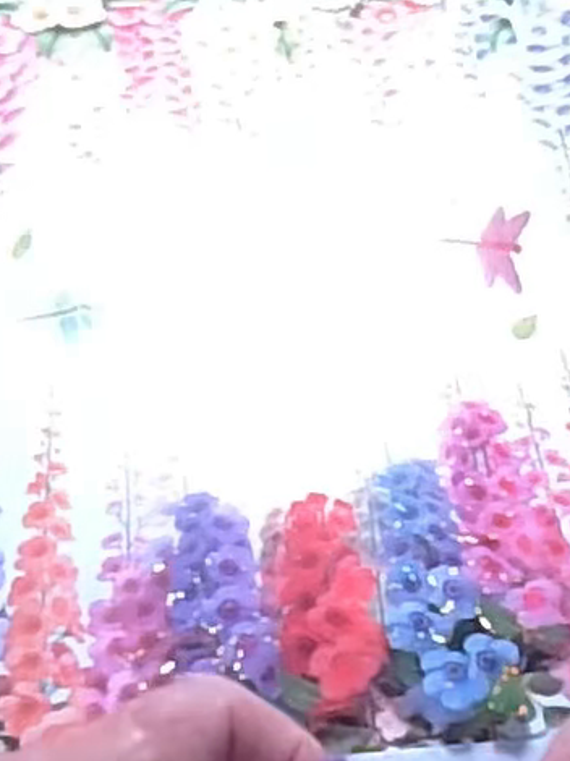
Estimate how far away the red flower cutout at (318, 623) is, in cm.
29.2
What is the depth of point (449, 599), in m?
0.295
